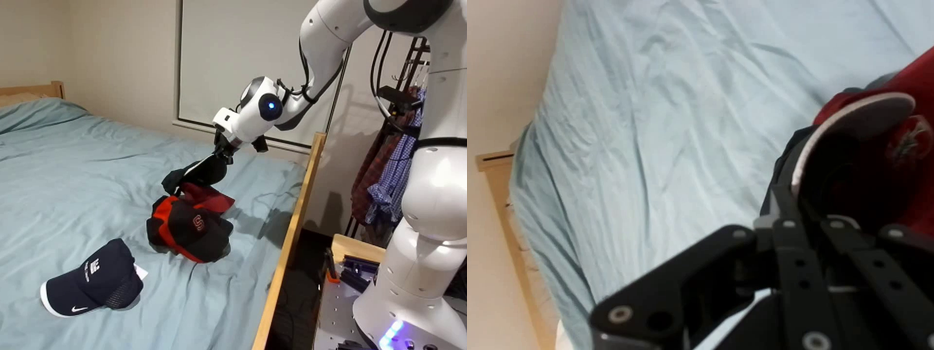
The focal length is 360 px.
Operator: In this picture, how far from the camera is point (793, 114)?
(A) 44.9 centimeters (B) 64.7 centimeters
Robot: A
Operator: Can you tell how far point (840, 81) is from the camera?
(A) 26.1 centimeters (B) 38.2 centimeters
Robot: B
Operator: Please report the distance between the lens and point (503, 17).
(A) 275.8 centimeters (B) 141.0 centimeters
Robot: B
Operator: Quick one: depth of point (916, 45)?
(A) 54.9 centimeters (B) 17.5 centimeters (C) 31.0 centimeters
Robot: C
